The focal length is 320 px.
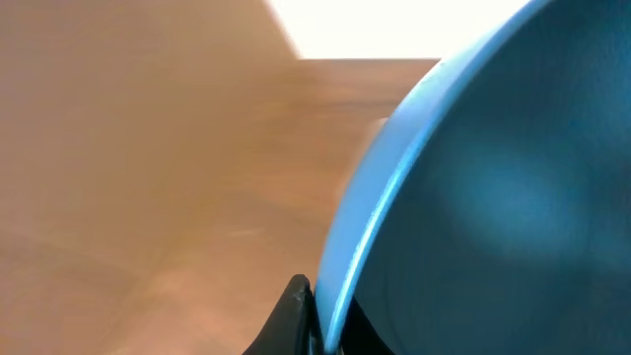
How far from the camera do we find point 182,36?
0.495 meters

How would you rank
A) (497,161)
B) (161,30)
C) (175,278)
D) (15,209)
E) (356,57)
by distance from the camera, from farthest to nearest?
(356,57)
(175,278)
(161,30)
(15,209)
(497,161)

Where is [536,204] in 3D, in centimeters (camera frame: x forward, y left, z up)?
(11.8, -8.2, -1.0)

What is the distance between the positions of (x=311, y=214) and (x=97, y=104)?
33.2cm

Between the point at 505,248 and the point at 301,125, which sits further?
the point at 301,125

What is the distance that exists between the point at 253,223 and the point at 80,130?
0.272 meters

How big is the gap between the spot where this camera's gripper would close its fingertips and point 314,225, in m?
0.389

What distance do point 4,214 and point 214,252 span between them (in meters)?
0.264

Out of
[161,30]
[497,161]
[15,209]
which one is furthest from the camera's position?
[161,30]

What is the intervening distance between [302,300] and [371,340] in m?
0.021

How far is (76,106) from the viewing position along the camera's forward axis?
40.8 centimetres

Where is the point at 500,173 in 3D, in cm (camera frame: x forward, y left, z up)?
(10.9, -6.2, 0.2)

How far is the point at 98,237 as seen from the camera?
457mm

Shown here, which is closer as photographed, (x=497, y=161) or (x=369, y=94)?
(x=497, y=161)

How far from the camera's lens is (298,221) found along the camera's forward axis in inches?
19.59

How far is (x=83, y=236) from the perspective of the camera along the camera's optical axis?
0.443 m

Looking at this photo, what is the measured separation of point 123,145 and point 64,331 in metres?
0.276

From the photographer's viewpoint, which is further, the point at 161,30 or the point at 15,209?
the point at 161,30

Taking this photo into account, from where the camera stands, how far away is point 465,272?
117mm

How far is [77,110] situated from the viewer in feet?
1.346

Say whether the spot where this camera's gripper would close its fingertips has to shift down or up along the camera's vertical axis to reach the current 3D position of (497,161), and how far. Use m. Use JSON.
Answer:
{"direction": "up", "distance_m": 0.039}

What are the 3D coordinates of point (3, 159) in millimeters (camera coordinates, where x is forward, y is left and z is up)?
(366, 363, 21)

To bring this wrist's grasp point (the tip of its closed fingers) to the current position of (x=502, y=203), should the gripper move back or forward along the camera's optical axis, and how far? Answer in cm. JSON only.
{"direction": "forward", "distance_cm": 1.9}

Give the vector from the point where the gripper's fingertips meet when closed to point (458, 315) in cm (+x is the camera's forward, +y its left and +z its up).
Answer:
(2.3, -5.3, -1.7)

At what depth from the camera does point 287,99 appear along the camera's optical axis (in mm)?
669

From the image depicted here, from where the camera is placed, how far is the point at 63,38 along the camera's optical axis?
0.386 meters

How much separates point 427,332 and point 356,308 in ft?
0.192
